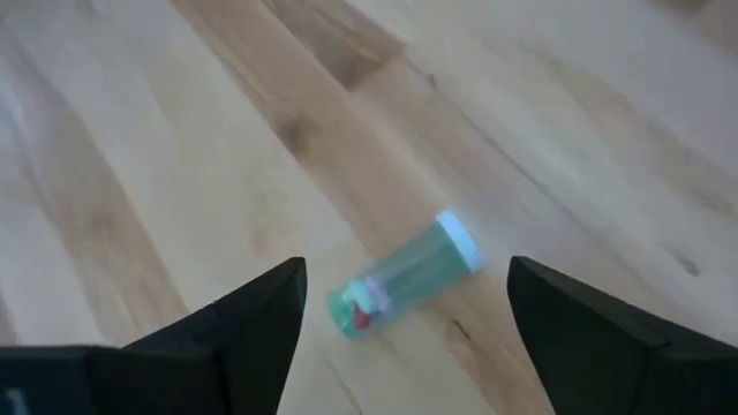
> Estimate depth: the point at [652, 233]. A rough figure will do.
0.15 metres, roughly.
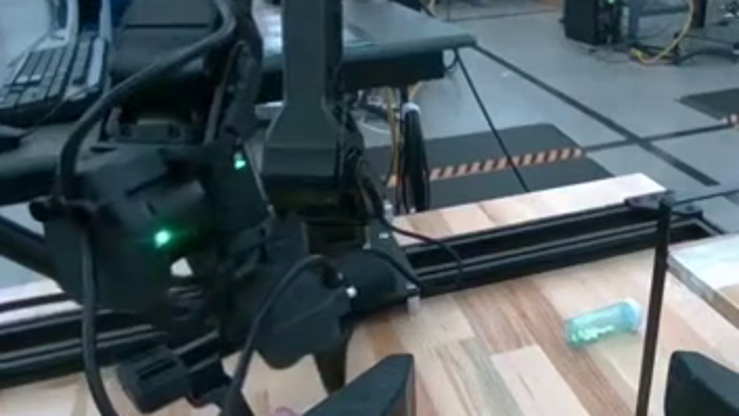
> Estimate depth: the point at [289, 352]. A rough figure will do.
0.40 metres, roughly.
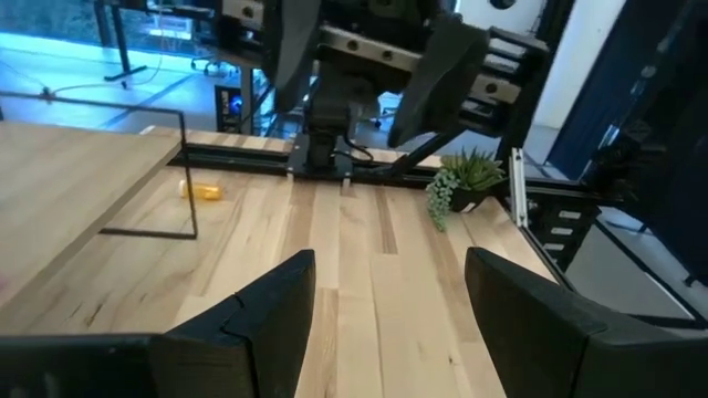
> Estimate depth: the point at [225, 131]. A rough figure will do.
2.51 metres, roughly.
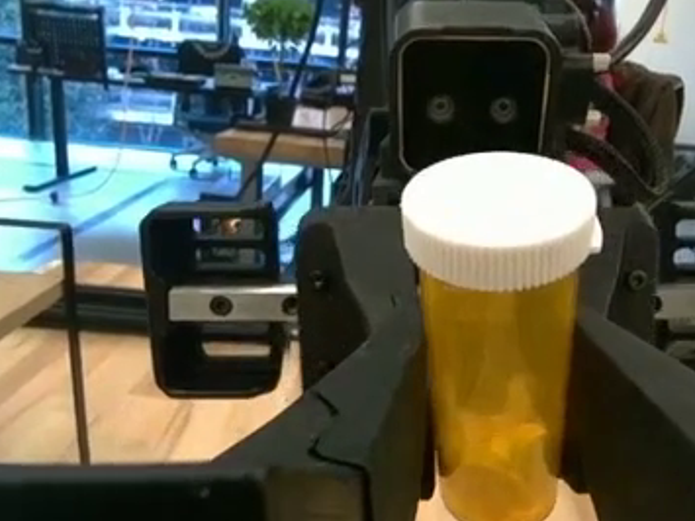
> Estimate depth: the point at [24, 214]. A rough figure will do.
3.59 metres, roughly.
